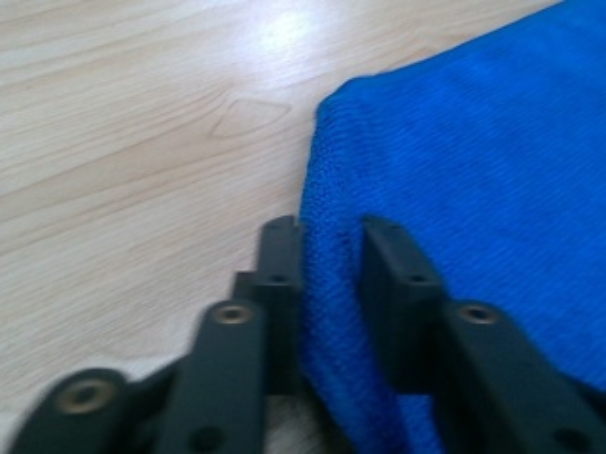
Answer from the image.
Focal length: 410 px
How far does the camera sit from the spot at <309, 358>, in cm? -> 8.5 cm.
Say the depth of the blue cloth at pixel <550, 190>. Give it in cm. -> 13.1 cm.
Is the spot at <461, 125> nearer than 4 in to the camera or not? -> No.
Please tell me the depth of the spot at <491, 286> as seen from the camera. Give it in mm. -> 102 mm.
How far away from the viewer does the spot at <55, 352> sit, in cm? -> 9.7 cm.
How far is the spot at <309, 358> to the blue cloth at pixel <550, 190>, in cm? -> 9.7 cm.
